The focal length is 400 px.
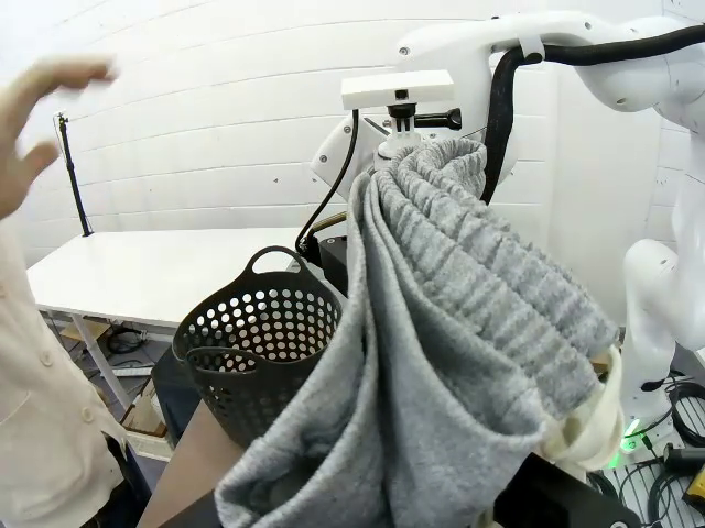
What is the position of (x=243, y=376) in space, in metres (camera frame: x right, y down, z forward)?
(-0.124, 0.125, 0.441)

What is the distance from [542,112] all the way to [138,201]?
190.6cm

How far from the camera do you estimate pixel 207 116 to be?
1571mm

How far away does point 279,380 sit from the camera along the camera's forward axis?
0.452 meters

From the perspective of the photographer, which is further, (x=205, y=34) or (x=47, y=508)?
(x=205, y=34)

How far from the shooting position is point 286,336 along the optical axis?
65.8 cm

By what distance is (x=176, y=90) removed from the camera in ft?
4.997

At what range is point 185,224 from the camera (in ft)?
5.978

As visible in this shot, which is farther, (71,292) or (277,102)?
(277,102)

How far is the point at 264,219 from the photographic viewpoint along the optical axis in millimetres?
1751

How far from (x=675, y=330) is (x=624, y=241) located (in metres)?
1.380

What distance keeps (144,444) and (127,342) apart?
111.7 cm

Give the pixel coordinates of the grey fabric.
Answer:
(463,342)

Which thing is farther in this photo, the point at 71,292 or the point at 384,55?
the point at 384,55

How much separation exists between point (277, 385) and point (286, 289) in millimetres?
227

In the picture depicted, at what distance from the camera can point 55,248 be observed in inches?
77.69

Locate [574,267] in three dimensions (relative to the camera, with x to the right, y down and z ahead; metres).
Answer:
(1.050, -0.007, 1.669)

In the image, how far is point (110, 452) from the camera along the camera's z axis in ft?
1.585
